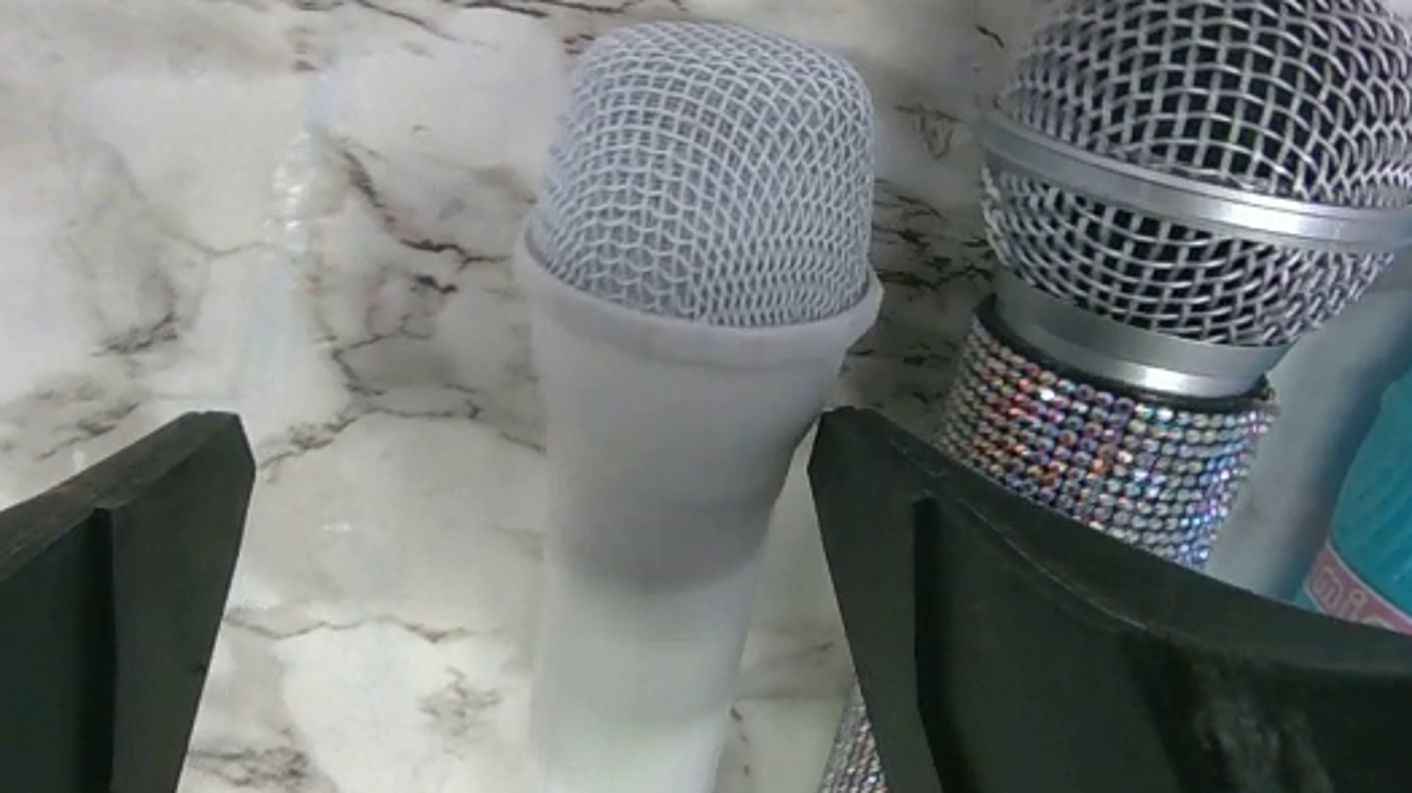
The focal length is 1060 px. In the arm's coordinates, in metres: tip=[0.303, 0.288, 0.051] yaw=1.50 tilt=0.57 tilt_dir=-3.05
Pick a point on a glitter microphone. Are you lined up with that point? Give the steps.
Glitter microphone: pixel (1206, 130)
Spot straight below the gripper: (528, 438)
Error right in the picture: about 0.077 m
Error up in the picture: about 0.047 m
Picture right, in the arm's axes = (cos(yaw), sin(yaw)) = (cos(1.50), sin(1.50)) = (0.071, 0.997)
Picture up, in the arm's axes = (-sin(yaw), cos(yaw)) = (-0.997, 0.071)
Move = error right * picture right + error up * picture up = 0.077 * (0.071, 0.997) + 0.047 * (-0.997, 0.071) = (-0.041, 0.080) m
Goal = tip + move = (0.303, 0.288) + (-0.041, 0.080) = (0.262, 0.368) m
Length of the move = sqrt((-0.041)^2 + 0.080^2) = 0.090 m
Lined up (within 0.02 m)? 0.090 >= 0.02, so no
